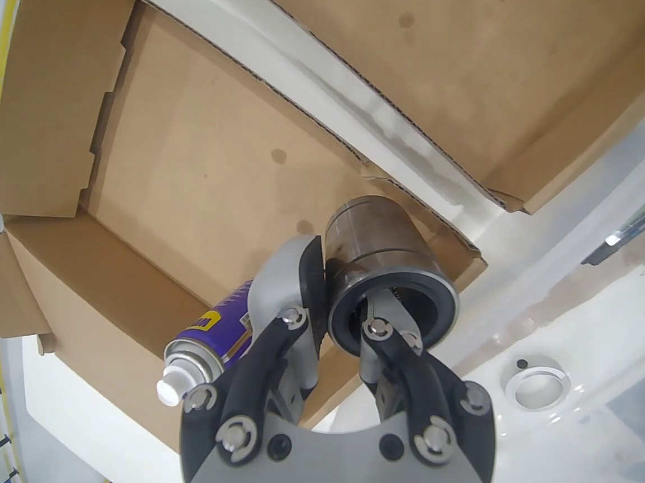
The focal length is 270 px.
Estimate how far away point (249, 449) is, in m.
0.057
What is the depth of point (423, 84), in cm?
16.6
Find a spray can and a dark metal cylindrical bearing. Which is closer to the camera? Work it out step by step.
Spray can: pixel (218, 339), depth ≈ 16.6 cm
Dark metal cylindrical bearing: pixel (376, 249), depth ≈ 11.2 cm
Compare the depths: 11.2 < 16.6
Closer: dark metal cylindrical bearing
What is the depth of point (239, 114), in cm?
19.7
